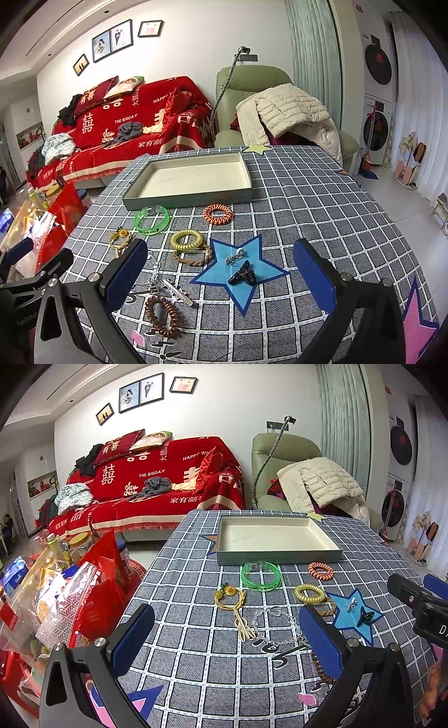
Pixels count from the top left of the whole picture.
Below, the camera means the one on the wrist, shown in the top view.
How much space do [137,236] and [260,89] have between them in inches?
57.96

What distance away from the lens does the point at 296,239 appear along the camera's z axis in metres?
0.261

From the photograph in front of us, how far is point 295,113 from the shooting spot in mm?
708

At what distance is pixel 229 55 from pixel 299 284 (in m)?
2.085

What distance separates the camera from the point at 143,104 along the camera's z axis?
1551 millimetres

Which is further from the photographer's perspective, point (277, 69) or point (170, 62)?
point (170, 62)

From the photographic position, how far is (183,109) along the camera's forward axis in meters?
1.293

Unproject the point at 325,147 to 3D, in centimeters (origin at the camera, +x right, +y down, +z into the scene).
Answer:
(56.3, -23.0, 76.4)

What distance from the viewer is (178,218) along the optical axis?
337 mm

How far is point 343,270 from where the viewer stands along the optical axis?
19.2 cm

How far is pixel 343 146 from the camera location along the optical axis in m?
0.829

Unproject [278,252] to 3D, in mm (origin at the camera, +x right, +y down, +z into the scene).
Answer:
(92, 95, 247)

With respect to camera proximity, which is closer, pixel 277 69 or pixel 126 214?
pixel 126 214

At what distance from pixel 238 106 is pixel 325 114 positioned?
1.761 feet

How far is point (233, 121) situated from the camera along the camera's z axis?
1224 mm

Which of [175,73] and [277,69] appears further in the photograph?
[175,73]

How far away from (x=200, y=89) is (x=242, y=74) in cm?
61.5

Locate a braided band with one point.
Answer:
[191,256]
